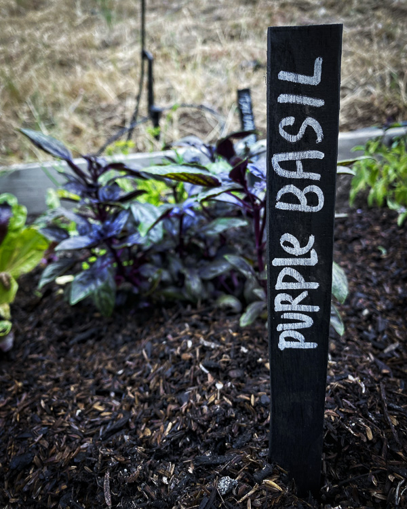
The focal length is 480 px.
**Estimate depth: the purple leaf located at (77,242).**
496 millimetres

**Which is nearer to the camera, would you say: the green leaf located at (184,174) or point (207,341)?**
the green leaf located at (184,174)

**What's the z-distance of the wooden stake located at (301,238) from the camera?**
303 millimetres

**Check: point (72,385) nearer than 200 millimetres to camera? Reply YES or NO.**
NO

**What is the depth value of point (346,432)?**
382 millimetres

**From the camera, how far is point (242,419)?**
405 millimetres

